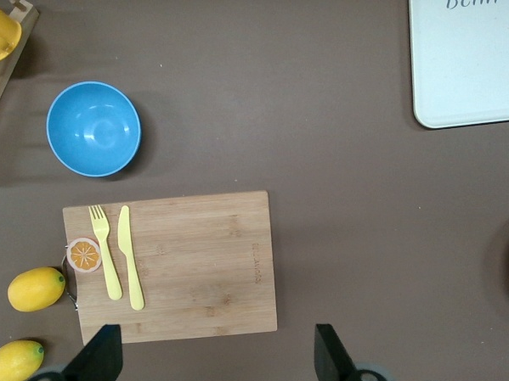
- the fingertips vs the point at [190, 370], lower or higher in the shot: higher
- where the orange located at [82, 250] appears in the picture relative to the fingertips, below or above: above
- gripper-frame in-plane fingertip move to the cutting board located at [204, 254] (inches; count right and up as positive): -1.9, -1.8
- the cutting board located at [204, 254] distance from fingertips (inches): 14.7
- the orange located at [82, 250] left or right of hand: left
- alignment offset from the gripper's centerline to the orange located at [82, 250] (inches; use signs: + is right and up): -9.6, -1.6
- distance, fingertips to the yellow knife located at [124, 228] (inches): 15.9
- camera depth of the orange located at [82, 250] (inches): 20.8
